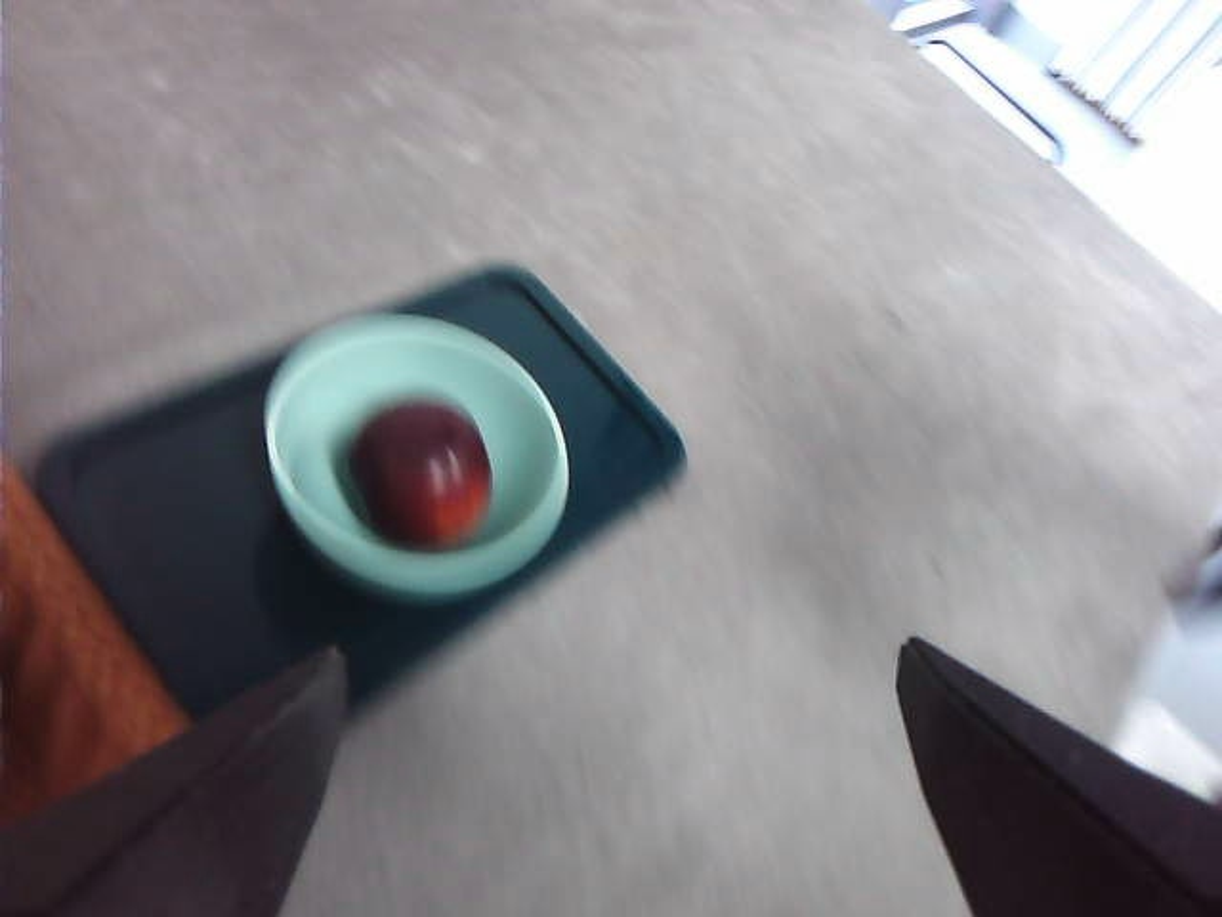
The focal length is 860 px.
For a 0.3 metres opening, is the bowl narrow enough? Yep
